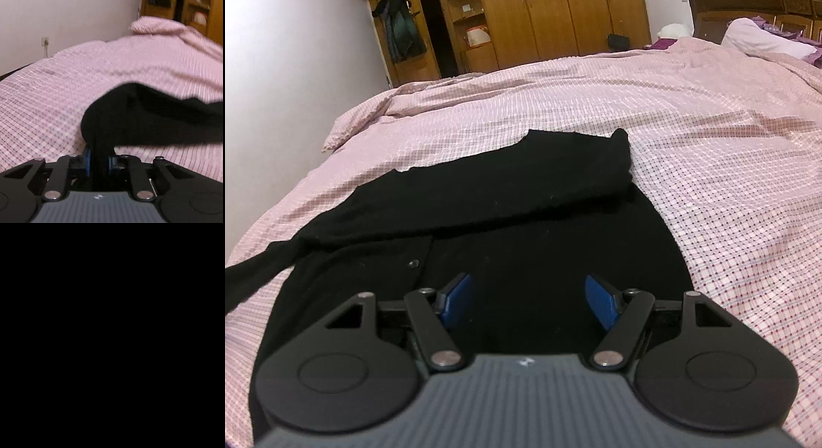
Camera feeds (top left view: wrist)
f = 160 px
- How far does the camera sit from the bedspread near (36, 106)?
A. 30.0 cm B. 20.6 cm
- B. 20.6 cm
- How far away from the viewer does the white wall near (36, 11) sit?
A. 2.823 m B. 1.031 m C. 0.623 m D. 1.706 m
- B. 1.031 m
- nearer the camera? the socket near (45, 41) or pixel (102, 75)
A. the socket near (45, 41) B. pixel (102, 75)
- B. pixel (102, 75)
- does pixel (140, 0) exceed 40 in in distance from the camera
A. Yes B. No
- A. Yes
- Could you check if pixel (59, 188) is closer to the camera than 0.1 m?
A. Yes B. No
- A. Yes
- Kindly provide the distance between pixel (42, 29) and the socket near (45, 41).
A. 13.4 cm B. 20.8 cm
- A. 13.4 cm
